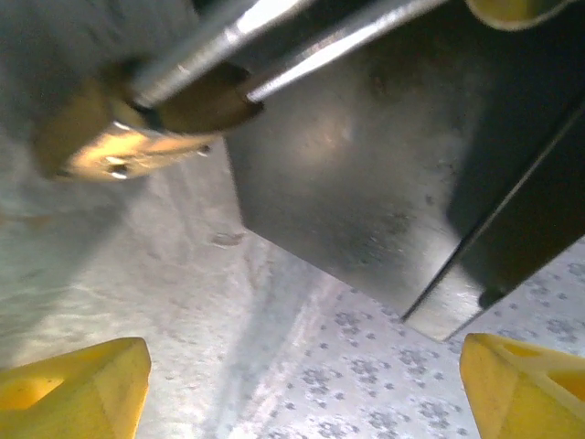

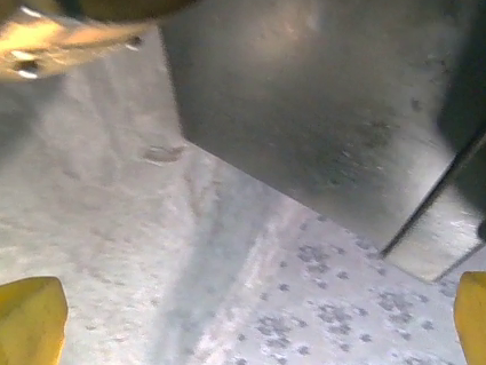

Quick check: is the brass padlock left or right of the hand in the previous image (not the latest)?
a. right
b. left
b
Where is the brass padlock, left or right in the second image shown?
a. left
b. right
a
